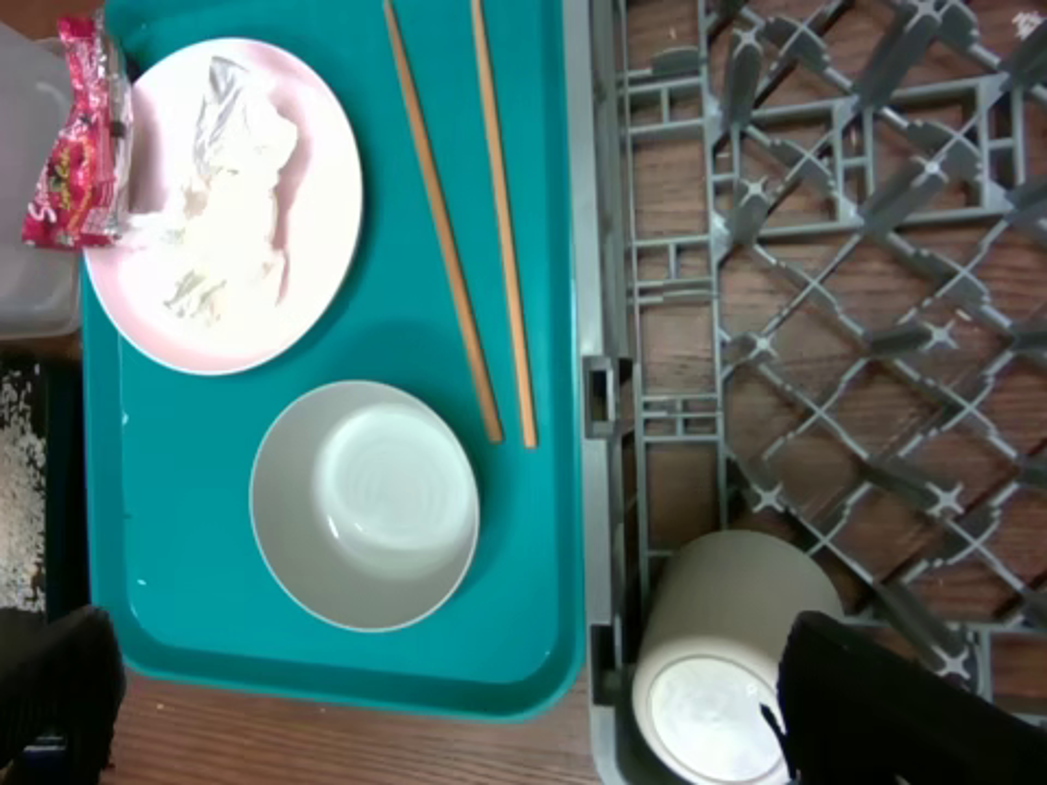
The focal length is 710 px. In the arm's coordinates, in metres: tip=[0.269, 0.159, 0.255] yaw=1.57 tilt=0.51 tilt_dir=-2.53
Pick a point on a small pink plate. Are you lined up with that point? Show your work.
Small pink plate: at (319, 177)
Where the gripper would land: (589, 481)
Gap right in the image ≈ -0.155 m
Gap up in the image ≈ 0.144 m
Image right, in the arm's axes = (cos(yaw), sin(yaw)) = (cos(1.57), sin(1.57)) = (0.001, 1.000)
Image up, in the arm's axes = (-sin(yaw), cos(yaw)) = (-1.000, 0.001)
Move = gap right × image right + gap up × image up = -0.155 × (0.001, 1.000) + 0.144 × (-1.000, 0.001) = (-0.144, -0.155) m
Target = tip + move = (0.269, 0.159) + (-0.144, -0.155) = (0.125, 0.004) m
Length of the move = √((-0.144)² + (-0.155)²) = 0.212 m
Lined up (within 0.02 m)? 0.212 ≥ 0.02, so no
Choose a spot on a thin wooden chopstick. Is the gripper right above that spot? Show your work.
Thin wooden chopstick: at (465, 312)
Where the gripper would land: (589, 481)
Gap right in the image ≈ -0.074 m
Gap up in the image ≈ 0.069 m
Image right, in the arm's axes = (cos(yaw), sin(yaw)) = (cos(1.57), sin(1.57)) = (0.001, 1.000)
Image up, in the arm's axes = (-sin(yaw), cos(yaw)) = (-1.000, 0.001)
Move = gap right × image right + gap up × image up = -0.074 × (0.001, 1.000) + 0.069 × (-1.000, 0.001) = (-0.069, -0.074) m
Target = tip + move = (0.269, 0.159) + (-0.069, -0.074) = (0.200, 0.085) m
Length of the move = √((-0.069)² + (-0.074)²) = 0.101 m
Lined up (within 0.02 m)? 0.101 ≥ 0.02, so no
